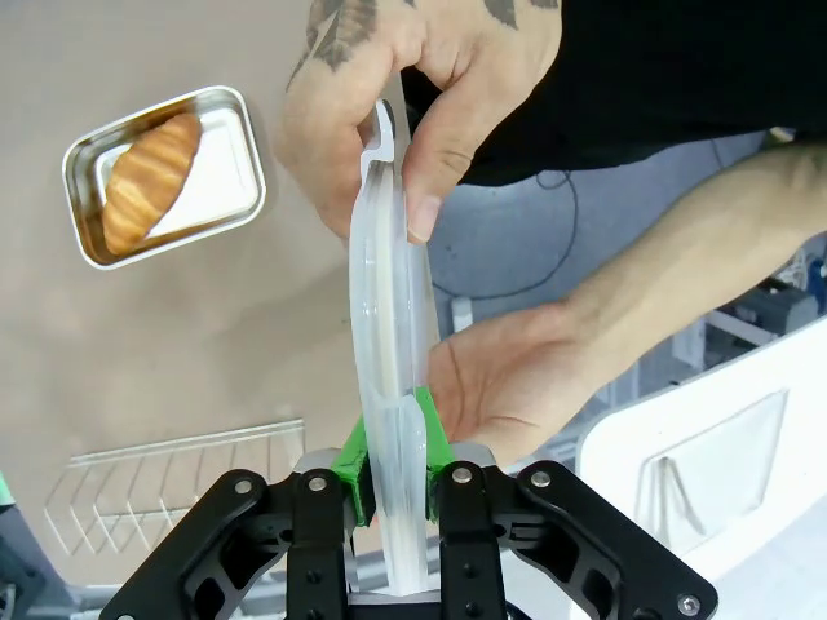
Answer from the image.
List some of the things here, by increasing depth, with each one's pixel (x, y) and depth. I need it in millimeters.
1. croissant: [146, 180]; 354 mm
2. metal tray: [225, 189]; 417 mm
3. white wire rack: [115, 500]; 456 mm

